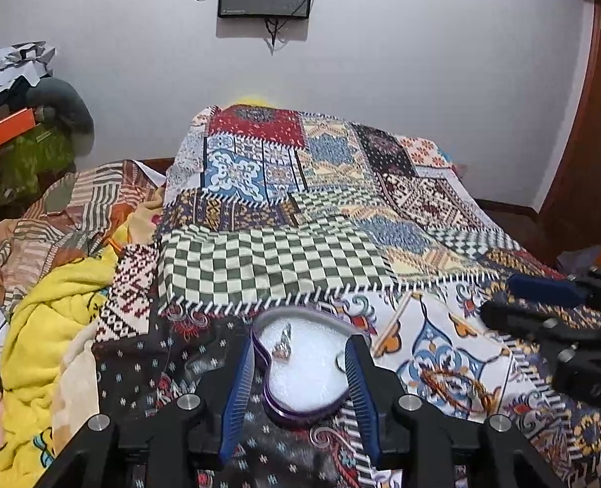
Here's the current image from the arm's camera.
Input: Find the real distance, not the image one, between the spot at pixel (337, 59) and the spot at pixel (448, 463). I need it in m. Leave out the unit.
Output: 1.5
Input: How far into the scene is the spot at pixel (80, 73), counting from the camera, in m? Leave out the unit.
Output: 1.1
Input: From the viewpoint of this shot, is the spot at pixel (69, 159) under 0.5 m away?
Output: No.
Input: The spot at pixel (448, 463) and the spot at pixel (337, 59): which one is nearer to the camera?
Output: spot at pixel (448, 463)
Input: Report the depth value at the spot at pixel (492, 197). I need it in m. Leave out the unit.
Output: 1.9
